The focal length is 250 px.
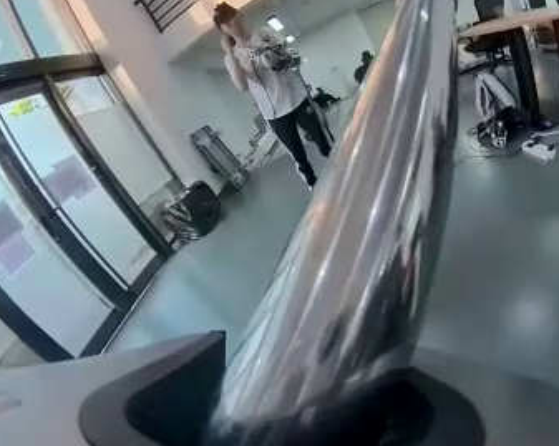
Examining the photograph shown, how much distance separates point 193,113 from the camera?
12.196ft

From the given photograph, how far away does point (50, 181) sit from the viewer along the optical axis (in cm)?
178.3

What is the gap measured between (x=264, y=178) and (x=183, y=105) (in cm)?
173.9

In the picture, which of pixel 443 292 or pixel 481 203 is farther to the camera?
pixel 481 203

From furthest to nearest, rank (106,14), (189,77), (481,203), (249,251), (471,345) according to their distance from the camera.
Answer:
(189,77) > (106,14) > (249,251) > (481,203) > (471,345)

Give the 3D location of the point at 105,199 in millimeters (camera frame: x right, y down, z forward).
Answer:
(-1786, -225, 2289)

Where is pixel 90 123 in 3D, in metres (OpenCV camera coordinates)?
(-2.112, -1.091, 2.311)

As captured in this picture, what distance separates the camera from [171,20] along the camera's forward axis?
10.325 feet

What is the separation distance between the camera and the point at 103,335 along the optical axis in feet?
5.968

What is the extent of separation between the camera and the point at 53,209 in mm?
1758

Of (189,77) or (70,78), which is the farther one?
(189,77)

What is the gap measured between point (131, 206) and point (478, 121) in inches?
135.61

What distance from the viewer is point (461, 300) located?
2.620 feet

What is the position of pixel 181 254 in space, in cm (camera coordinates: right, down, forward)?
(-108.8, 35.5, 270.1)

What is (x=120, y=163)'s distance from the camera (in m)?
2.579

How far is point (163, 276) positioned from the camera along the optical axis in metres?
2.463

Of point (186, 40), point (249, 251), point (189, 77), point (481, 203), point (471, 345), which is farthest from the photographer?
point (189, 77)

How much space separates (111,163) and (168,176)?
0.843m

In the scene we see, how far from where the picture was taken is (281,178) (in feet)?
10.221

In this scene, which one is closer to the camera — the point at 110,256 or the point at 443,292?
the point at 443,292

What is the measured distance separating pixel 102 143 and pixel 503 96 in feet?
12.261

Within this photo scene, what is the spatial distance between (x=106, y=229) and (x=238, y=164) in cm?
226.9

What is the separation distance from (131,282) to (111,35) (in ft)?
10.236
